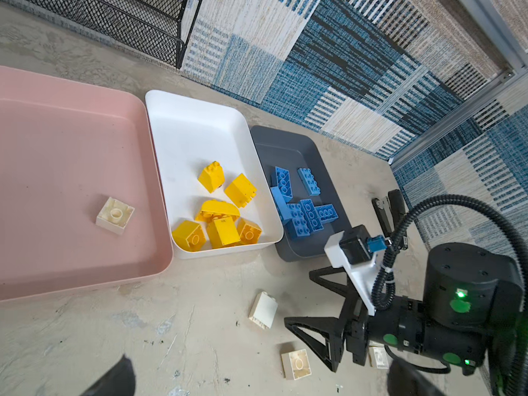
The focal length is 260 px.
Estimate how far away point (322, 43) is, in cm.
56.1
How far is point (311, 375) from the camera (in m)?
0.386
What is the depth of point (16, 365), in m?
0.236
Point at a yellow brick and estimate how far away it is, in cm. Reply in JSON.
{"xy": [189, 237], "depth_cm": 35.5}
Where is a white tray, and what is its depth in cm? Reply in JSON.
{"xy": [200, 130], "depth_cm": 48.6}
